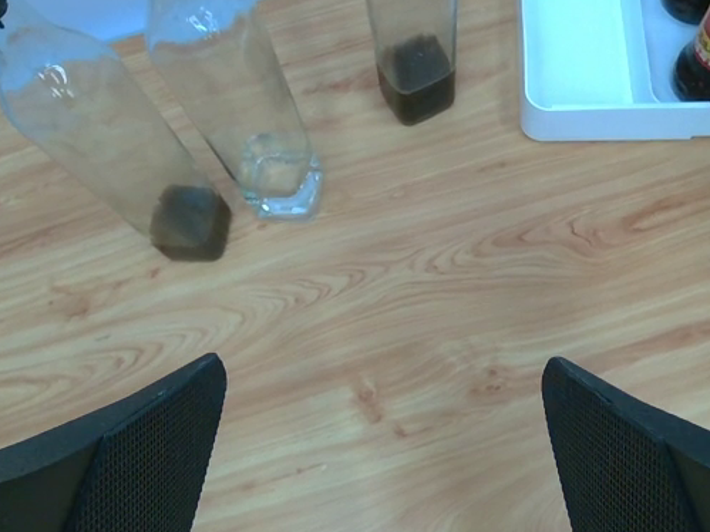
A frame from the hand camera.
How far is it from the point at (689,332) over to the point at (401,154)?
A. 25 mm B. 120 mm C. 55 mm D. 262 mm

D

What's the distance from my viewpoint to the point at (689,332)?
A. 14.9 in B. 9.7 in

A

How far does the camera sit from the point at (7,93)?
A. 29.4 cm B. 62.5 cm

A

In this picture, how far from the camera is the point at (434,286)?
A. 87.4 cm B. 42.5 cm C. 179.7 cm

B

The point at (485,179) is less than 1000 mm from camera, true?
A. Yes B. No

A

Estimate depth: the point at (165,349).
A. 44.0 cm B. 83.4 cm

A

